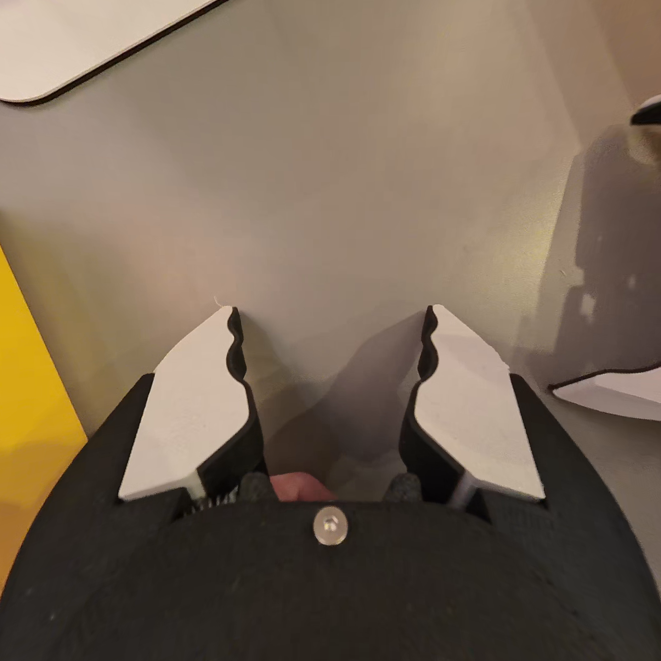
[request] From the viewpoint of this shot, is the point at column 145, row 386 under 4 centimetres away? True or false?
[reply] false
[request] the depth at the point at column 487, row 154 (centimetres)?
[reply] 15.1 centimetres or so.
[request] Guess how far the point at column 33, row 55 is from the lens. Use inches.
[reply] It's about 6.1 inches away.
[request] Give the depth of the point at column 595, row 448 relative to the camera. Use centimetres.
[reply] Depth: 13.4 centimetres.
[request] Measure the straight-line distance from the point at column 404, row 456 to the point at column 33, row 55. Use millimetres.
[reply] I'd say 271 millimetres.
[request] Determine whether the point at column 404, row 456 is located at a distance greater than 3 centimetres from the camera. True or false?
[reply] true
